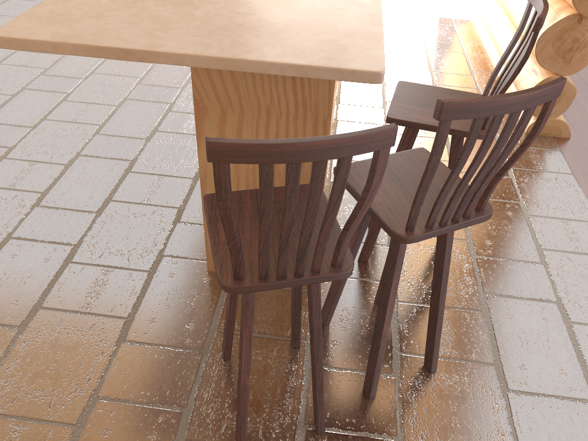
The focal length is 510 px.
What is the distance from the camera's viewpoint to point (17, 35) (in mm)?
1530

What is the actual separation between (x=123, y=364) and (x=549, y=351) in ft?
6.09

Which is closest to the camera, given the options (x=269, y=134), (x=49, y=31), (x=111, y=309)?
(x=49, y=31)

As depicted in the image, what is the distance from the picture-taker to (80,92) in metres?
3.98

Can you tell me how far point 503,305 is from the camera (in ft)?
8.12

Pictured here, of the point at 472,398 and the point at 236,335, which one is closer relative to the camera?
the point at 472,398

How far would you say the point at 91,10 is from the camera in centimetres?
174

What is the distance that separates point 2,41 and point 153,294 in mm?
1275

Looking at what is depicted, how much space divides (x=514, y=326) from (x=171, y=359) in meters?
1.57

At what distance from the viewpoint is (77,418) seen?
6.32ft

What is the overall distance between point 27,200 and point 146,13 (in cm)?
167

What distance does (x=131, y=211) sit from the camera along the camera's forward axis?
2.89 metres

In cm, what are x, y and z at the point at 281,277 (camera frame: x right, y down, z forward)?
(-3, 15, 136)

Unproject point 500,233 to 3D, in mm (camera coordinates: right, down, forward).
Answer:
(1174, 77, 2895)

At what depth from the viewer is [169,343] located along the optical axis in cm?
221

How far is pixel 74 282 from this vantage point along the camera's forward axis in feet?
8.06

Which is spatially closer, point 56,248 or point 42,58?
point 56,248

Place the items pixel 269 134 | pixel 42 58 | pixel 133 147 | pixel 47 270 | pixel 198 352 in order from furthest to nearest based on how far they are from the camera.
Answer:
pixel 42 58
pixel 133 147
pixel 47 270
pixel 198 352
pixel 269 134

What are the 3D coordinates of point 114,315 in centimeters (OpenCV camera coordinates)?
(-82, 43, 231)

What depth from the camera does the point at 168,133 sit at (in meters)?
3.57

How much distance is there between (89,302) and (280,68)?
59.5 inches

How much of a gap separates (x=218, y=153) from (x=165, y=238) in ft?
5.95

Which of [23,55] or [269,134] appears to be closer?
[269,134]
